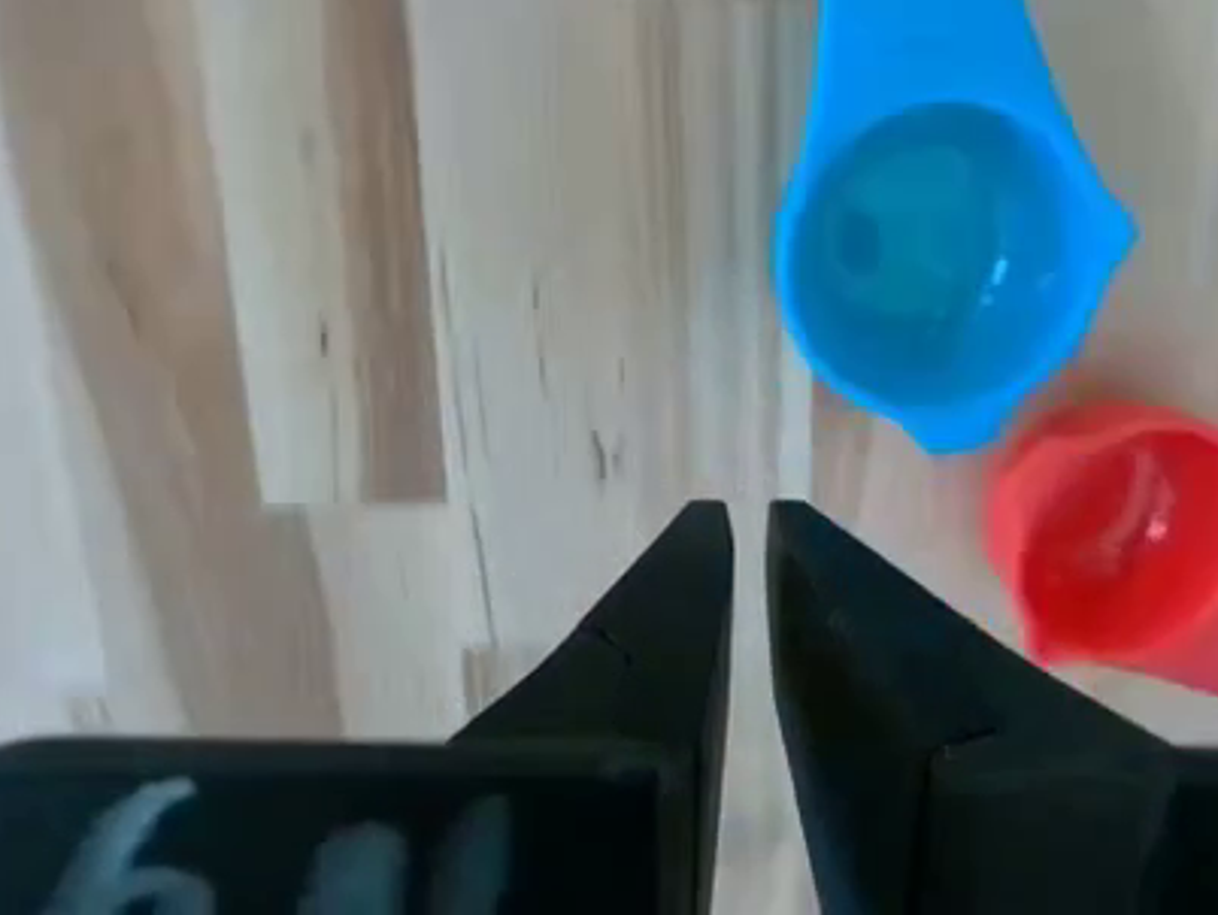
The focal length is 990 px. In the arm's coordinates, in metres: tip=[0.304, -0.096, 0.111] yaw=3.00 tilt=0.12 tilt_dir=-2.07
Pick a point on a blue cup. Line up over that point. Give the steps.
Blue cup: pixel (952, 228)
Spot straight below the gripper: (690, 338)
Error right in the picture: about 0.059 m
Error up in the picture: about 0.026 m
Picture right, in the arm's axes = (cos(yaw), sin(yaw)) = (cos(3.00), sin(3.00)) = (-0.990, 0.141)
Picture up, in the arm's axes = (-sin(yaw), cos(yaw)) = (-0.141, -0.990)
Move = error right * picture right + error up * picture up = 0.059 * (-0.990, 0.141) + 0.026 * (-0.141, -0.990) = (-0.062, -0.017) m
Target = tip + move = (0.304, -0.096) + (-0.062, -0.017) = (0.242, -0.113) m
Length of the move = sqrt((-0.062)^2 + (-0.017)^2) = 0.064 m
Lined up already (within 0.02 m)? 0.064 >= 0.02, so no
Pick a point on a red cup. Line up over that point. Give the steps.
Red cup: pixel (1161, 583)
Spot straight below the gripper: (690, 338)
Error right in the picture: about 0.112 m
Error up in the picture: about -0.059 m
Picture right, in the arm's axes = (cos(yaw), sin(yaw)) = (cos(3.00), sin(3.00)) = (-0.990, 0.141)
Picture up, in the arm's axes = (-sin(yaw), cos(yaw)) = (-0.141, -0.990)
Move = error right * picture right + error up * picture up = 0.112 * (-0.990, 0.141) + (-0.059) * (-0.141, -0.990) = (-0.103, 0.074) m
Target = tip + move = (0.304, -0.096) + (-0.103, 0.074) = (0.201, -0.022) m
Length of the move = sqrt((-0.103)^2 + 0.074^2) = 0.127 m
Lined up already (within 0.02 m)? 0.127 >= 0.02, so no
